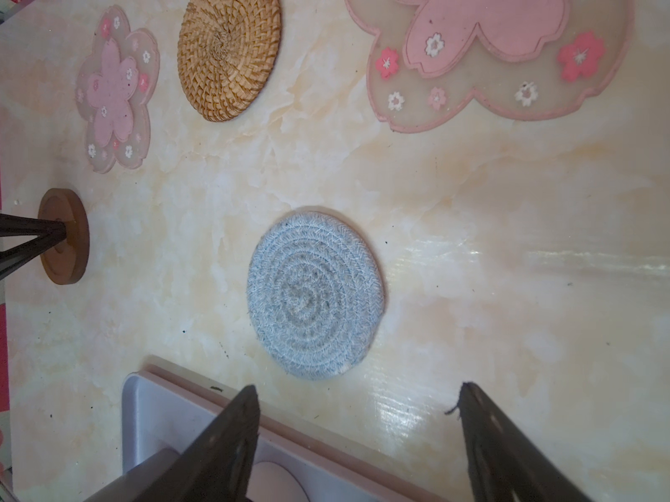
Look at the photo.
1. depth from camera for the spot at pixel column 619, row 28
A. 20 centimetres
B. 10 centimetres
B. 10 centimetres
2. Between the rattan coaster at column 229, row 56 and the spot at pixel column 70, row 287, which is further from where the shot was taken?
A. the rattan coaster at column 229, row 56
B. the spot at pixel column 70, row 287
B. the spot at pixel column 70, row 287
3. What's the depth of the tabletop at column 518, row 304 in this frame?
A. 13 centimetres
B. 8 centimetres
A. 13 centimetres
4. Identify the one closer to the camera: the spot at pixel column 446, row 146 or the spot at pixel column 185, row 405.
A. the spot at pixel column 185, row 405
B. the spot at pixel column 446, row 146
B. the spot at pixel column 446, row 146
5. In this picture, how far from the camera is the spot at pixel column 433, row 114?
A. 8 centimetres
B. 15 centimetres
B. 15 centimetres
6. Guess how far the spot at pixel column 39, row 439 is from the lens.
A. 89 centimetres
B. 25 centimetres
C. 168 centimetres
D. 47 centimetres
D. 47 centimetres
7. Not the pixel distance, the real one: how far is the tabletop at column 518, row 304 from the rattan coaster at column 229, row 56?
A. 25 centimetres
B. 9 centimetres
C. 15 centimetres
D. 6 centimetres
A. 25 centimetres
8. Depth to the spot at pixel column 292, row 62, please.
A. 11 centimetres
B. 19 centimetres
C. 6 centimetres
B. 19 centimetres
